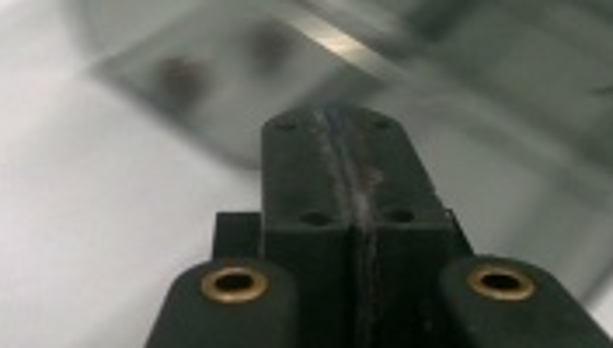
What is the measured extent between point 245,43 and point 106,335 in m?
0.057

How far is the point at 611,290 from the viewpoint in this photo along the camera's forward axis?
157 millimetres

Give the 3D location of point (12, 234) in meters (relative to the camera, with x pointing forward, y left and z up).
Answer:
(0.141, 0.056, -0.012)

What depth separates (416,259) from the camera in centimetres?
8.4

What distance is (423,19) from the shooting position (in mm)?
171

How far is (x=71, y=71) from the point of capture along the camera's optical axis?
173 millimetres

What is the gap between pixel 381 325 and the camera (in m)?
0.084

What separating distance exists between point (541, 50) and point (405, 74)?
0.101 meters

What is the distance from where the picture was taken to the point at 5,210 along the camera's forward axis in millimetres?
144

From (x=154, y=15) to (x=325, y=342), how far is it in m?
0.086

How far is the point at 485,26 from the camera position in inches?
8.00

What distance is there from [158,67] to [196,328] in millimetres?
97

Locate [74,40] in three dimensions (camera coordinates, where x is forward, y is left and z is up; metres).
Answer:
(0.180, 0.055, 0.032)

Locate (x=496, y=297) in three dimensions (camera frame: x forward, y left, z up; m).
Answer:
(0.075, -0.019, -0.012)

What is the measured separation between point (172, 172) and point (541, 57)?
0.104m

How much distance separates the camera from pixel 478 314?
0.073m

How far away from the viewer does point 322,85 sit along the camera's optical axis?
13.1cm
